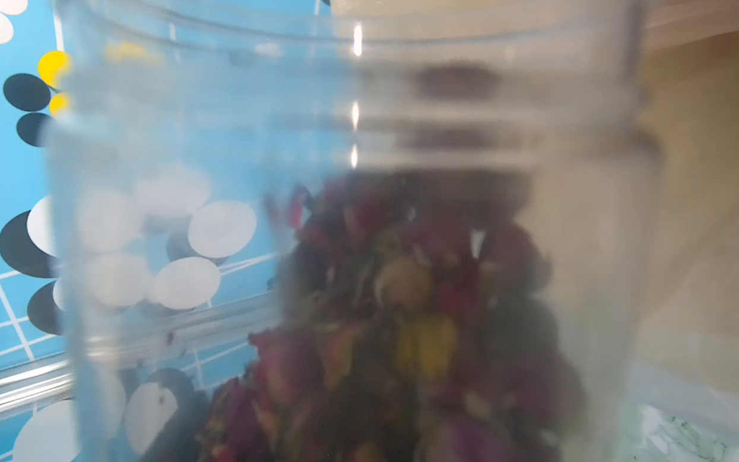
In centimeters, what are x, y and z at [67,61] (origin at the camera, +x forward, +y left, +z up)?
(31.9, 27.2, 14.3)

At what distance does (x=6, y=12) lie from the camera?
27.6 centimetres

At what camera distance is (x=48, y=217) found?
0.40 m

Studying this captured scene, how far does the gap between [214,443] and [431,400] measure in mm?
77

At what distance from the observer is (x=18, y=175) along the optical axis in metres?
0.36

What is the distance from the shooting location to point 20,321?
454 millimetres

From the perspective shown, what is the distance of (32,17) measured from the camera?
28.7 centimetres

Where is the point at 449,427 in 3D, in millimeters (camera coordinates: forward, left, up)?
(113, -20, -48)

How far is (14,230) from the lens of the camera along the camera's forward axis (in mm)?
389

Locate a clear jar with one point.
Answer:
(354,201)

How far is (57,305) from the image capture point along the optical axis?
467 millimetres

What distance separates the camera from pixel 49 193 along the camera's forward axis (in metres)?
0.39
